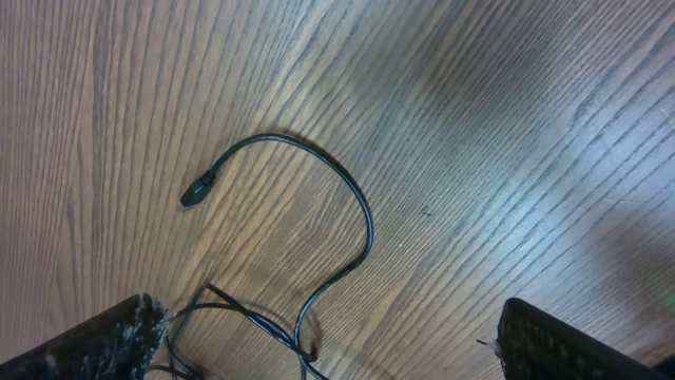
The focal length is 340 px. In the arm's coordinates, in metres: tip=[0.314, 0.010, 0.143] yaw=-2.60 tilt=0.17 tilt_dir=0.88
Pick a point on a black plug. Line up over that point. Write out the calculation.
Black plug: pixel (197, 190)
Going straight down, the gripper lands at: (372, 134)
Error right in the picture ≈ -0.137 m
Error up in the picture ≈ -0.054 m
Picture right, in the arm's axes = (cos(yaw), sin(yaw)) = (cos(-2.60), sin(-2.60)) = (-0.857, -0.516)
Picture up, in the arm's axes = (-sin(yaw), cos(yaw)) = (0.516, -0.857)
Move = error right · picture right + error up · picture up = -0.137 · (-0.857, -0.516) + (-0.054) · (0.516, -0.857) = (0.090, 0.117) m
Goal = tip + move = (0.314, 0.010) + (0.090, 0.117) = (0.404, 0.127) m
Length of the move = √(0.090² + 0.117²) = 0.148 m
Lined up to begin with (within 0.02 m)? 0.148 ≥ 0.02, so no
